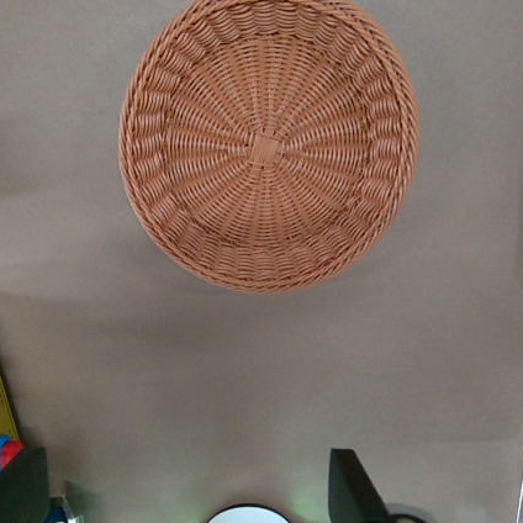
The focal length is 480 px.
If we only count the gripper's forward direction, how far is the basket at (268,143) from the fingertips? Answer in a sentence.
Moving straight along its axis, the tool tip reaches the level of the basket at (268,143) after 37.4 centimetres.
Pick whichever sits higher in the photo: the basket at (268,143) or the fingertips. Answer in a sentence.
In the photo, the basket at (268,143) appears higher than the fingertips.
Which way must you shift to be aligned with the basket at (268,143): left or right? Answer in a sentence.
To center on the basket at (268,143), the arm must translate right.
